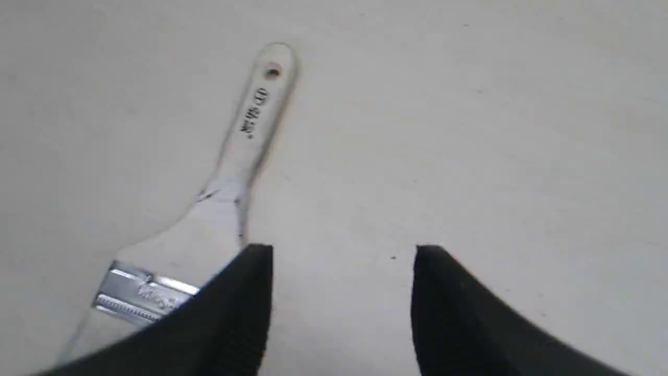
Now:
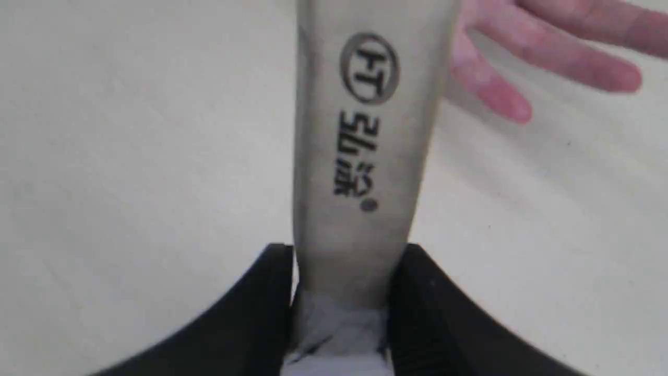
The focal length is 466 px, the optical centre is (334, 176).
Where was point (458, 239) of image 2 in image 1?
[392, 209]
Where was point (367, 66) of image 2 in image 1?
moved
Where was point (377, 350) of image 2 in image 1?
moved
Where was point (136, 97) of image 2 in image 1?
[69, 122]
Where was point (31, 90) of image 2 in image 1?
out of view
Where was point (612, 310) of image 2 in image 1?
[549, 255]
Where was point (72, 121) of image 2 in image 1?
[8, 154]
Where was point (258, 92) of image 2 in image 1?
[185, 100]
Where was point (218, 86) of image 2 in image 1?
[147, 100]
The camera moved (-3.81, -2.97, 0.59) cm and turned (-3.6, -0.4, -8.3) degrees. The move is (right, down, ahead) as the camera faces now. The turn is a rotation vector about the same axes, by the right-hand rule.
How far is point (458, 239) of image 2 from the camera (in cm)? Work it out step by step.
In image 1: (392, 209)
Lens distortion: small
With the camera's turn undone = (392, 209) rotated by (3.6, 0.4, 8.3) degrees = (392, 188)
Shift in x = 392 − 458 = -66 px
Pixels from centre = 392 − 334 = 58 px
Depth = (focal length × move right − pixels from centre × move ahead) ÷ shift = (466 × (-3.81) − 58 × 0.59) ÷ (-66) = (-1775.46 − 34.22) ÷ (-66) = -1809.68 ÷ (-66) = 27.4 cm
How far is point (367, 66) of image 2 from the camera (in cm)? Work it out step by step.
In image 1: it moved, so can't triangulate
Depth by eye ≈ 7.3 cm
